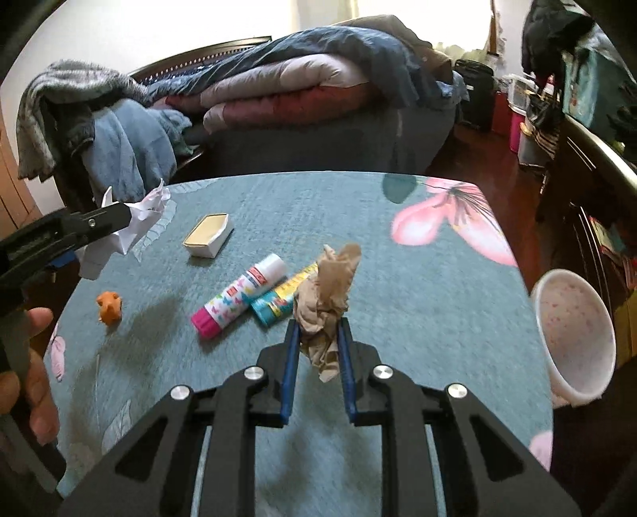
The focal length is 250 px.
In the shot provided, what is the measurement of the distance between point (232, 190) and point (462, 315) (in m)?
0.322

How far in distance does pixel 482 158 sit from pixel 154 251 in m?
2.036

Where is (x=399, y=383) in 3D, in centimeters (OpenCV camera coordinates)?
(2.5, 3.8, 6.7)

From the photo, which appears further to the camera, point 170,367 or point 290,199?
point 290,199

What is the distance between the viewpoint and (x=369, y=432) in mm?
119

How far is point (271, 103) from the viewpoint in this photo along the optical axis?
0.494m

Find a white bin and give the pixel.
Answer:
(573, 334)

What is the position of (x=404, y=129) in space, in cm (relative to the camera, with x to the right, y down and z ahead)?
(19.8, -31.4, 48.6)

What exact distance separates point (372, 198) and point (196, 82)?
0.822m

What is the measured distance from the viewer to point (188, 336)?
0.176 meters

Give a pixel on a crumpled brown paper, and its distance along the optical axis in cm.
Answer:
(327, 302), 10.9 cm

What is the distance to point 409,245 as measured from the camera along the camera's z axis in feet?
0.709

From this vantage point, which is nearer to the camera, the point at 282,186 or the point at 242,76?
the point at 282,186

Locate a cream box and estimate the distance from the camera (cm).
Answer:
(209, 235), 23.1 cm

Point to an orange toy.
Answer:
(110, 306)

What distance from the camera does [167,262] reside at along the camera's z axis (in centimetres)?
24.2

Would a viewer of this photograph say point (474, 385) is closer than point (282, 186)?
Yes

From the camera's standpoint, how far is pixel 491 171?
1299 millimetres

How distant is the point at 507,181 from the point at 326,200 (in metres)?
1.641

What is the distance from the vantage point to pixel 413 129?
0.661 meters

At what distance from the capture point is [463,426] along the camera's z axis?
1.82 inches

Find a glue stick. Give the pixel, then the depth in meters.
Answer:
(239, 296), 0.175 meters
